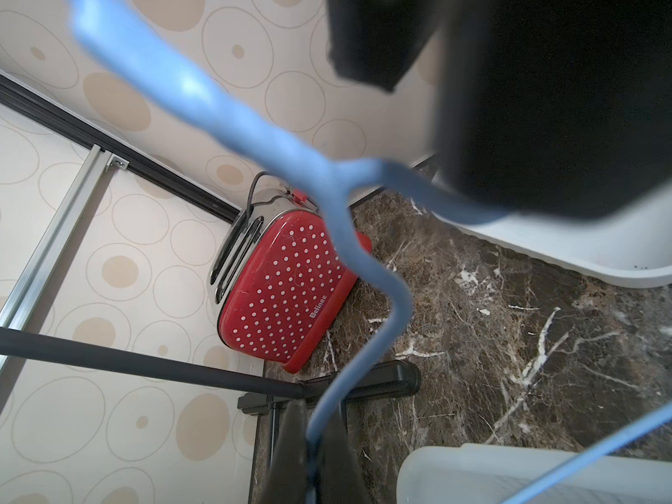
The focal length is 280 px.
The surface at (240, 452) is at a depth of 21.8 inches.
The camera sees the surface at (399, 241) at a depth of 19.1 inches.
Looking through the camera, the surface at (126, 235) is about 20.4 inches away.
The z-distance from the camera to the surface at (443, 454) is 9.3 inches.
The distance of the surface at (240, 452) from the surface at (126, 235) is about 18.3 inches.
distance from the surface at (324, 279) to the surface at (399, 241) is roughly 5.5 inches
